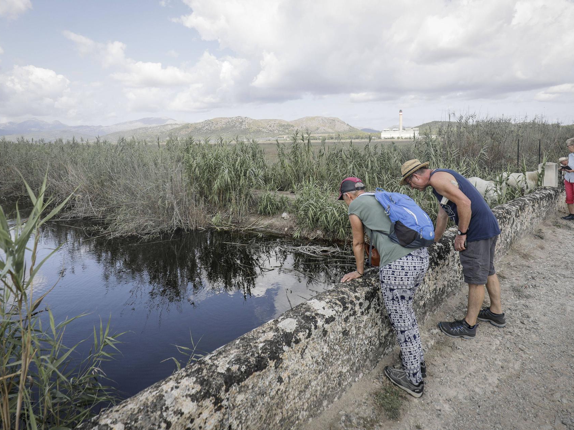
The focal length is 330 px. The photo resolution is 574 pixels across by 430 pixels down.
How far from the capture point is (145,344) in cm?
358

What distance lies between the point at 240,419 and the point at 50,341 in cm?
136

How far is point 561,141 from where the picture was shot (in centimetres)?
1195

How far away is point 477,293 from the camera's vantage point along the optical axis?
283 centimetres

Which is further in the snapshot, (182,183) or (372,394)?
(182,183)

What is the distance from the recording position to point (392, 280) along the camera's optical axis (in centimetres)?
214

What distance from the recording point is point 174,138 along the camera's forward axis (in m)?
9.48

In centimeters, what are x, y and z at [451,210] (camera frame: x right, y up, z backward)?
(133, 4, -273)

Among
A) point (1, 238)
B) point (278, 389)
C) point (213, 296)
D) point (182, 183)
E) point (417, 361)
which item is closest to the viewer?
point (1, 238)

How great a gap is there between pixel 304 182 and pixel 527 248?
176 inches

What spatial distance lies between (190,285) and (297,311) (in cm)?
344

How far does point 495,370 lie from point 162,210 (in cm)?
665

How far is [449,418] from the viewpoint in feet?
6.81

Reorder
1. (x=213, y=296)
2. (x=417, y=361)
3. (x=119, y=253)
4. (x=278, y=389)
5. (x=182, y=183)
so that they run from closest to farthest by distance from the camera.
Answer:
(x=278, y=389) → (x=417, y=361) → (x=213, y=296) → (x=119, y=253) → (x=182, y=183)

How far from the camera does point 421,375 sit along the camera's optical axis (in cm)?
226

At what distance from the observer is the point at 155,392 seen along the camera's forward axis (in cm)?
139

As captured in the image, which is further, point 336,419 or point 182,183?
point 182,183

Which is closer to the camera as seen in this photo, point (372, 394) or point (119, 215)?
point (372, 394)

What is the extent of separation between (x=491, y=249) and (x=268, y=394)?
7.27 feet

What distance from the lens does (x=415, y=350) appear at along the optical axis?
7.26 ft

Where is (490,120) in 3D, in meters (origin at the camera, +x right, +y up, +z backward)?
(6.80, 3.16, -11.29)

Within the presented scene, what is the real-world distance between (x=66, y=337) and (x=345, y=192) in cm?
352

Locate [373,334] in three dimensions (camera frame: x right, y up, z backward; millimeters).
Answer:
(617, -852, -2389)
